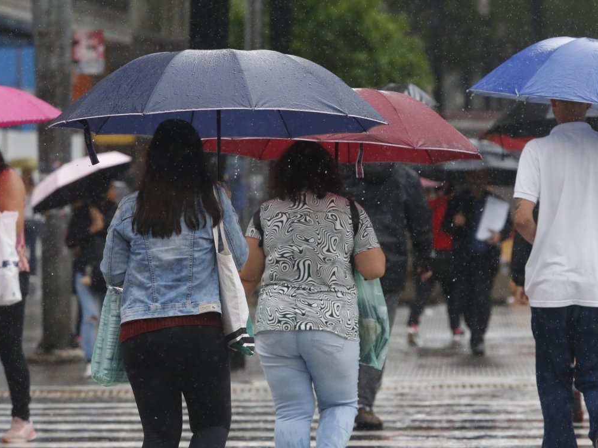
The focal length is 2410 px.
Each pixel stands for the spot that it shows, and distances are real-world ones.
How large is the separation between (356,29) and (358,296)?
49.3 m

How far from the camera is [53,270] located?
22.8 meters

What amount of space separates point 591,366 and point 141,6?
43.1 meters

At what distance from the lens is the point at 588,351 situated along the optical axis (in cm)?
1100

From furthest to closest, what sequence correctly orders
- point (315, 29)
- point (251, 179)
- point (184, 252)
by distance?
point (315, 29), point (251, 179), point (184, 252)

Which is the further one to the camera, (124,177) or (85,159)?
(124,177)

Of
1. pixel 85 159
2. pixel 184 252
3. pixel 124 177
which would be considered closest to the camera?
pixel 184 252

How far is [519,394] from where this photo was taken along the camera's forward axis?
18.6m

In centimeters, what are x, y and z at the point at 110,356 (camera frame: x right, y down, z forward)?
(-76, 53, 973)

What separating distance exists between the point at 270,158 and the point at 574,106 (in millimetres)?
2805

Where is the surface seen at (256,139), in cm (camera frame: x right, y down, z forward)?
(-23, -46, 1300)

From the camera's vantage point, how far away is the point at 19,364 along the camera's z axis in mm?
14637

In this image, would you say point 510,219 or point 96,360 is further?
point 510,219

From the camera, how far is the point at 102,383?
9.92 m

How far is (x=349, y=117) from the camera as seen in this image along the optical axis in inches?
438

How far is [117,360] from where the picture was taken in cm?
976

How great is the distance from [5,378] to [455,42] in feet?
109

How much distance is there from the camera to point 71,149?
23187mm

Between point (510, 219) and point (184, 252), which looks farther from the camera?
point (510, 219)

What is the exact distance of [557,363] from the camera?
11089 mm

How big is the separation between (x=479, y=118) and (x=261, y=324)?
1112 inches

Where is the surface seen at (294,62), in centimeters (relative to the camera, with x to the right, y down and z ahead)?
(-2, -69, 1031)

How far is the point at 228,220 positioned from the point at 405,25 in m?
52.2
